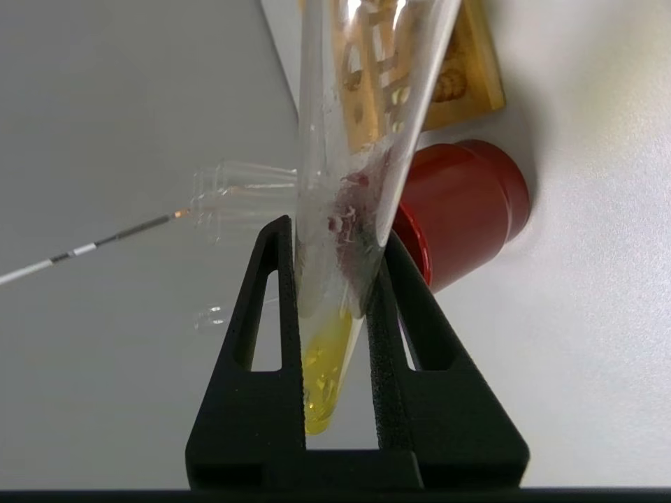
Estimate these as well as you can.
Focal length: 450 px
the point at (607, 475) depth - 309 mm.
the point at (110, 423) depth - 363 mm.
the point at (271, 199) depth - 427 mm.
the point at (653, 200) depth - 221 mm.
